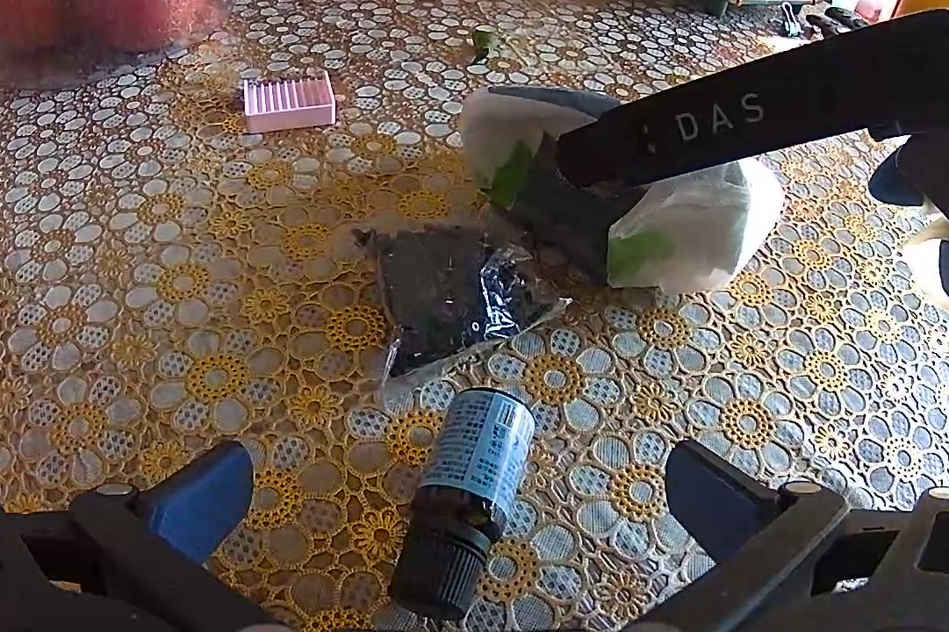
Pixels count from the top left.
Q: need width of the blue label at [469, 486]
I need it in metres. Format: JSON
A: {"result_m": 0.024}
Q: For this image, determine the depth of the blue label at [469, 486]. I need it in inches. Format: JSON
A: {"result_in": 6.1}
